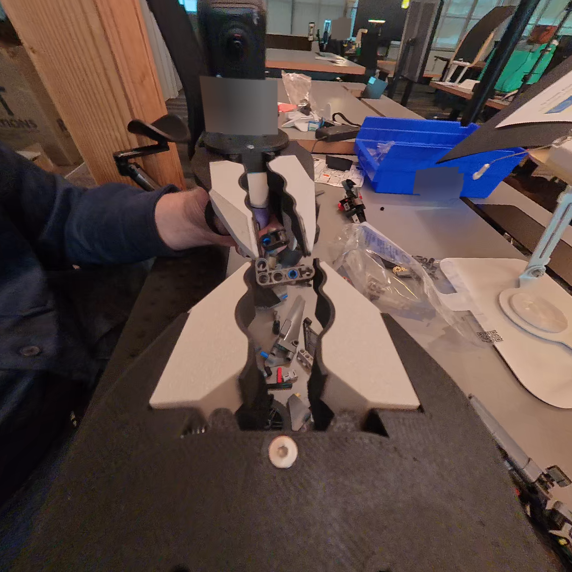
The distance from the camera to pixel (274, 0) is 492 cm.
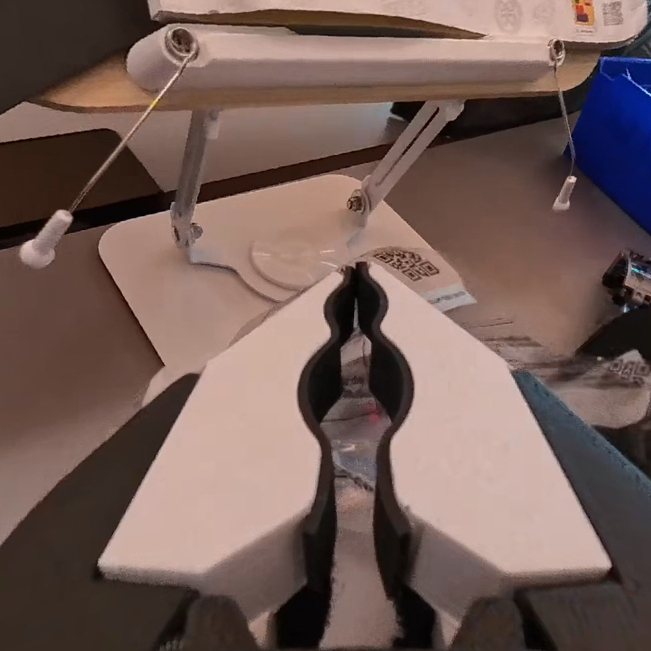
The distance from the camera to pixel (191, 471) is 8 cm.
